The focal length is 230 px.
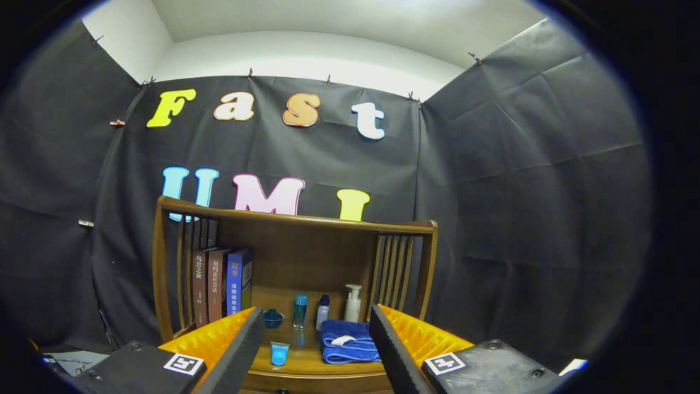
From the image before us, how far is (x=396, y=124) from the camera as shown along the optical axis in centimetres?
124.7

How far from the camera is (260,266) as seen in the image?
2.197ft

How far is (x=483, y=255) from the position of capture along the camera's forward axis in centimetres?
79.8

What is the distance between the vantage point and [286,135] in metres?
1.073

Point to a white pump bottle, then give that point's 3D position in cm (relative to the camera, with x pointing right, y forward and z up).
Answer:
(353, 303), at (2.0, 61.9, -36.0)

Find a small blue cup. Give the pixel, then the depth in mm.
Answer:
(279,353), 394 mm

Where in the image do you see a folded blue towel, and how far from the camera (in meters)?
(348, 343), 0.429 meters

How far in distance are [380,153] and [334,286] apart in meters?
0.769

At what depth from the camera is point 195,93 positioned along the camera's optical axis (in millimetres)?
1022

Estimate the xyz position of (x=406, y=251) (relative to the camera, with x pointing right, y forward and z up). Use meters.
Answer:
(0.139, 0.529, -0.146)

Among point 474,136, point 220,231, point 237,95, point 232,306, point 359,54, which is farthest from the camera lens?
point 359,54

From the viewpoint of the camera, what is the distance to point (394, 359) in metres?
0.084

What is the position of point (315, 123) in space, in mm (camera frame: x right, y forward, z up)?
(-166, 1129, 436)

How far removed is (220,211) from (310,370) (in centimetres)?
43.1

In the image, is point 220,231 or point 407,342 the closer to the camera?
point 407,342

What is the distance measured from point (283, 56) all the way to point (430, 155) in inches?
49.39

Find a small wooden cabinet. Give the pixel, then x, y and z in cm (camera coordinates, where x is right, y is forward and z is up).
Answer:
(293, 250), at (-17.9, 70.4, -19.3)

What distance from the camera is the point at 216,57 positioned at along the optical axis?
3.846ft

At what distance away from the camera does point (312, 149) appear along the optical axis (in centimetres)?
108.0

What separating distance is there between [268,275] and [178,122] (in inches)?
42.55

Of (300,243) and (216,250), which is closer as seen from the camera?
(216,250)

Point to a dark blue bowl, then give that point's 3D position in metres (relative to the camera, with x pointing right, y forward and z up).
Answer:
[273,318], at (-0.209, 0.552, -0.400)
